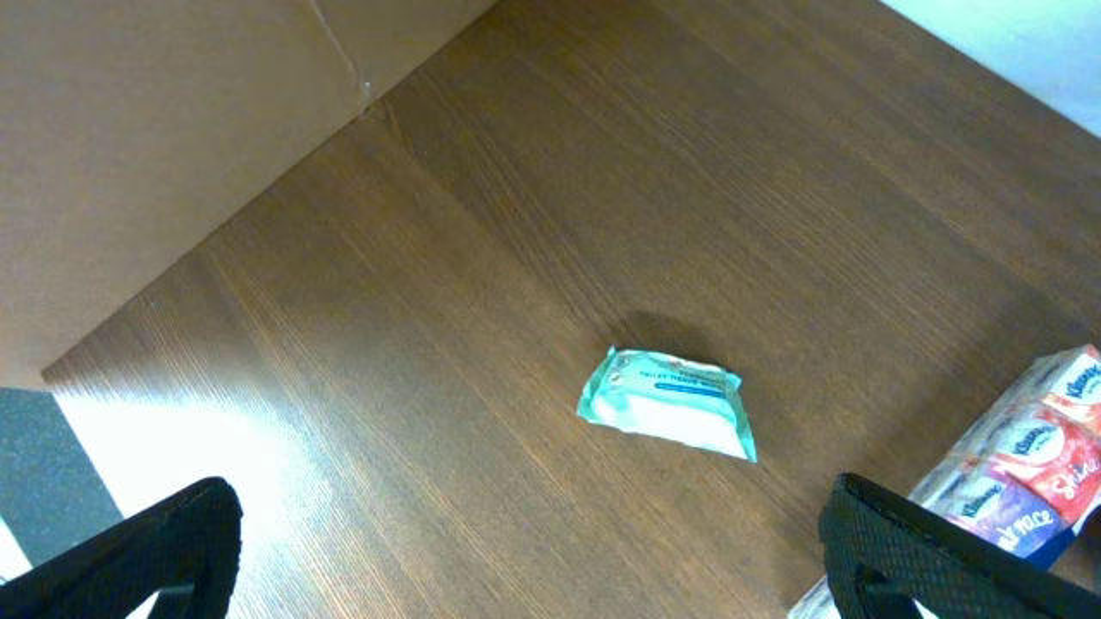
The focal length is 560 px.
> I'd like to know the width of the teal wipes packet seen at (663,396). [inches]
2.2 inches or so.
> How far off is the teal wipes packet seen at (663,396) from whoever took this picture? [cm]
I'd say 39.0 centimeters.
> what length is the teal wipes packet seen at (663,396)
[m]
About 0.112 meters.
